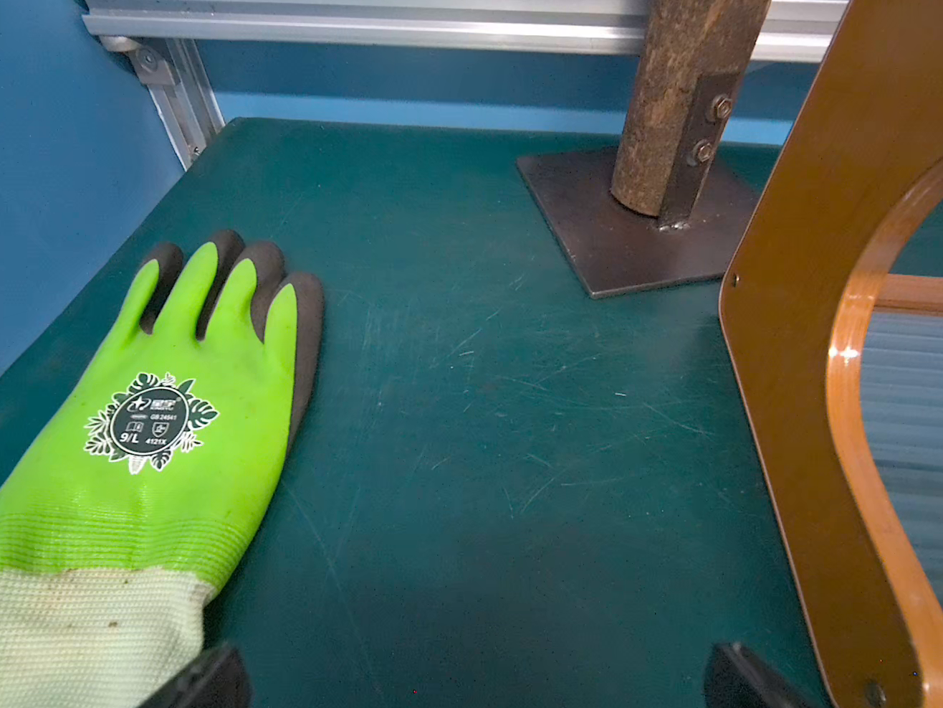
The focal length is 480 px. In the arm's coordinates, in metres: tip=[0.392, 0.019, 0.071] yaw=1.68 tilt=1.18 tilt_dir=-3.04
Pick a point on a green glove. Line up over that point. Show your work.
Green glove: at (110, 536)
Spot straight below the gripper: (480, 699)
Error right in the image ≈ -0.125 m
Error up in the image ≈ 0.044 m
Image right, in the arm's axes = (cos(yaw), sin(yaw)) = (cos(1.68), sin(1.68)) = (-0.109, 0.994)
Image up, in the arm's axes = (-sin(yaw), cos(yaw)) = (-0.994, -0.109)
Move = error right × image right + error up × image up = -0.125 × (-0.109, 0.994) + 0.044 × (-0.994, -0.109) = (-0.030, -0.129) m
Goal = tip + move = (0.392, 0.019) + (-0.030, -0.129) = (0.362, -0.110) m
Distance to move = √((-0.030)² + (-0.129)²) = 0.132 m
Lined up before the move (within 0.02 m)? 0.132 ≥ 0.02, so no
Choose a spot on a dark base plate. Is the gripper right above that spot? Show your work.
Dark base plate: at (626, 256)
Spot straight below the gripper: (480, 699)
Error right in the image ≈ 0.081 m
Error up in the image ≈ 0.188 m
Image right, in the arm's axes = (cos(yaw), sin(yaw)) = (cos(1.68), sin(1.68)) = (-0.109, 0.994)
Image up, in the arm's axes = (-sin(yaw), cos(yaw)) = (-0.994, -0.109)
Move = error right × image right + error up × image up = 0.081 × (-0.109, 0.994) + 0.188 × (-0.994, -0.109) = (-0.196, 0.060) m
Goal = tip + move = (0.392, 0.019) + (-0.196, 0.060) = (0.196, 0.079) m
Distance to move = √((-0.196)² + 0.060²) = 0.205 m
Lined up (within 0.02 m)? 0.205 ≥ 0.02, so no
